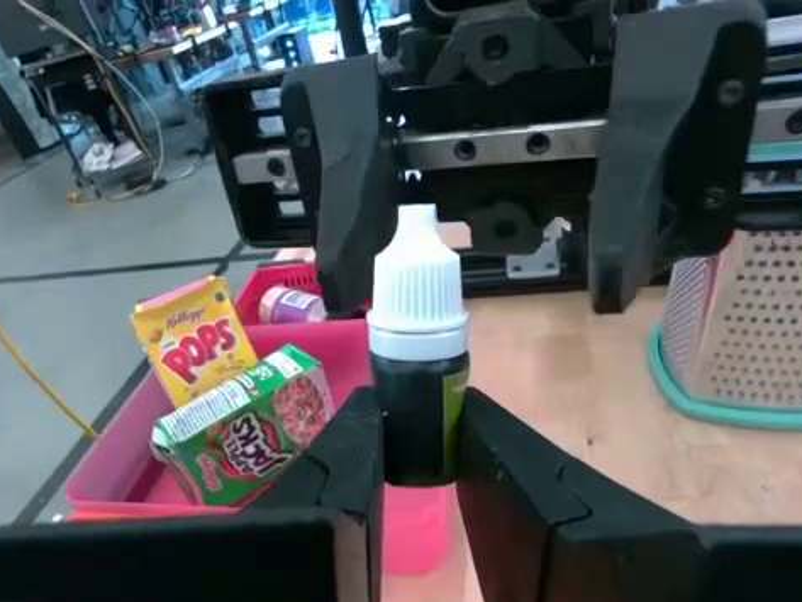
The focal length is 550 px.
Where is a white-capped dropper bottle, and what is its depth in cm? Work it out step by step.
Position in the image: (419, 314)
Endpoints: (413, 205), (424, 485)
Apparent size = √((424 − 413)² + (485 − 205)²) = 280 px
Actual size ≈ 4.9 cm
Depth = focal length × actual size ÷ apparent size = 550 × 4.9 ÷ 280 = 9.6 cm
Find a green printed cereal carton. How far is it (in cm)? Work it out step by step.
Position in the image: (226, 440)
Endpoints: (177, 475), (327, 387)
Apparent size = √((327 − 177)² + (475 − 387)²) = 174 px
Actual size ≈ 12.0 cm
Depth = focal length × actual size ÷ apparent size = 550 × 12.0 ÷ 174 = 37.9 cm
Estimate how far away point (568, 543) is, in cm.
5.5
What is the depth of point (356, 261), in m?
0.107
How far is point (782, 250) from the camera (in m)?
0.321
